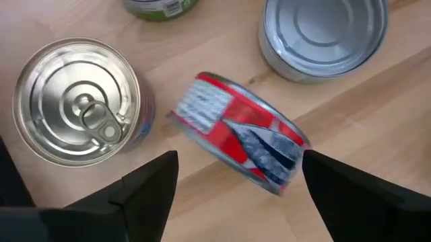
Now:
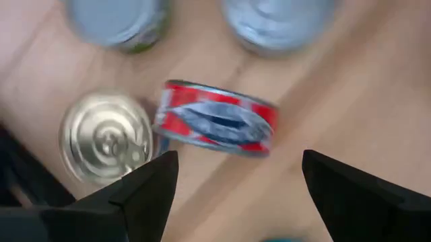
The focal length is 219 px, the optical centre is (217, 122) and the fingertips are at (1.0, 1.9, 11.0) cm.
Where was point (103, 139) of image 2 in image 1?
[76, 100]
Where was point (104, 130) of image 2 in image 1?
[82, 89]
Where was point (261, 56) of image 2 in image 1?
[278, 72]
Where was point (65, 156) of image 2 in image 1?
[19, 106]
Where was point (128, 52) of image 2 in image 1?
[139, 14]
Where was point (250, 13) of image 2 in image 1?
[288, 26]
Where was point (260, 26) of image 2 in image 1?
[293, 44]
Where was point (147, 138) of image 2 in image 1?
[132, 116]
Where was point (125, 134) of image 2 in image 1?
[106, 103]
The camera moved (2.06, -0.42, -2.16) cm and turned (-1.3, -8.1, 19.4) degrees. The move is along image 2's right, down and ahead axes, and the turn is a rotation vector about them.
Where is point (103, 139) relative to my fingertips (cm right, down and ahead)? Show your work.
In image 1: (76, 100)
Lens distortion: small
With the camera's turn undone = (76, 100) rotated by (1.3, 8.1, -19.4) degrees = (116, 136)
Parallax in x = 116 - 103 = 13 px
Pixels from centre = 116 - 217 = -101 px
Depth = (focal length × move right - pixels from centre × move ahead) / parallax = (219 × 2.06 - (-101) × (-2.16)) / 13 = (451.14 - 218.16) / 13 = 232.98 / 13 = 17.9 cm
Right of the camera = (x - centre x) × depth / focal length = (103 - 217) × 17.9 / 219 = -9.3 cm
Down from the camera = (y - centre y) × depth / focal length = (139 - 122) × 17.9 / 219 = 1.4 cm
From the fingertips = (right, down, depth) - fingertips = (-9.3, 1.4, 17.9) - (1.0, 1.9, 11.0) = (-10.3, -0.5, 6.9) cm
If I closed now, would that point be between the fingertips? no
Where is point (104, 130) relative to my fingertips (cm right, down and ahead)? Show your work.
In image 1: (82, 89)
Lens distortion: small
With the camera's turn undone = (82, 89) rotated by (1.3, 8.1, -19.4) degrees = (117, 125)
Parallax in x = 117 - 104 = 13 px
Pixels from centre = 117 - 217 = -100 px
Depth = (focal length × move right - pixels from centre × move ahead) / parallax = (219 × 2.06 - (-100) × (-2.16)) / 13 = (451.14 - 216) / 13 = 235.14 / 13 = 18.1 cm
Right of the camera = (x - centre x) × depth / focal length = (104 - 217) × 18.1 / 219 = -9.3 cm
Down from the camera = (y - centre y) × depth / focal length = (130 - 122) × 18.1 / 219 = 0.7 cm
From the fingertips = (right, down, depth) - fingertips = (-9.3, 0.7, 18.1) - (1.0, 1.9, 11.0) = (-10.3, -1.2, 7.1) cm
If I closed now, would that point be between the fingertips? no
